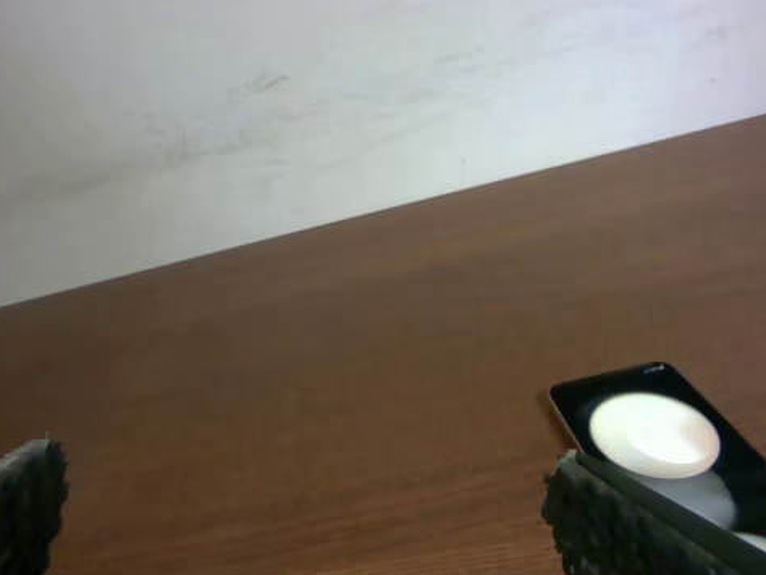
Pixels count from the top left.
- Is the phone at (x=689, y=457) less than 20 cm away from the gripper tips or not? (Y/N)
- N
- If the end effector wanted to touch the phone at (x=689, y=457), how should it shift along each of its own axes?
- right by 18.0 cm, down by 11.0 cm, forward by 11.9 cm
